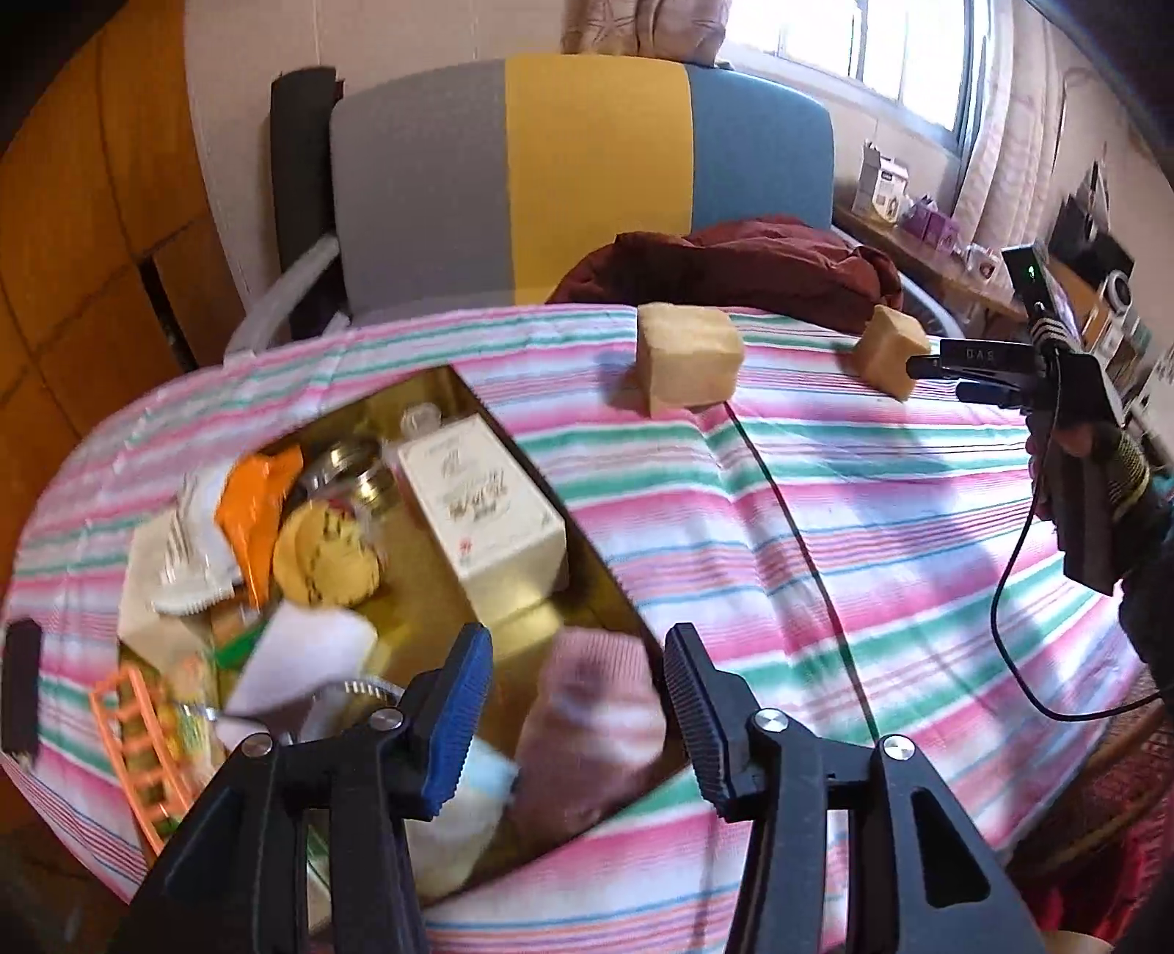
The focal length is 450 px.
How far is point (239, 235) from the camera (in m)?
0.849
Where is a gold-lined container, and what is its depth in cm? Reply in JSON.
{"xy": [514, 654], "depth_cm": 21.5}
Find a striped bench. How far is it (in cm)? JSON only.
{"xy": [844, 529], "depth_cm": 26.1}
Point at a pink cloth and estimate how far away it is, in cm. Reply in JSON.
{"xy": [595, 720], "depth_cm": 15.0}
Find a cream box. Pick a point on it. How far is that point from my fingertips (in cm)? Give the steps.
Where the fingertips would meet: pixel (576, 631), depth ≈ 13.1 cm
Cream box: pixel (489, 507), depth ≈ 20.3 cm
Forward = object depth − fingertip depth = 20.3 − 13.1 = 7.2 cm
Right of the fingertips ≈ -4.0 cm
Down from the fingertips ≈ -3.7 cm
Straight-line distance = √(forward² + right² + down²) = √(7.2² + (-4.0)² + (-3.7)²) = 9.0 cm
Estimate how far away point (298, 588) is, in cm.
19.3
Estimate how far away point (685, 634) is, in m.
0.105
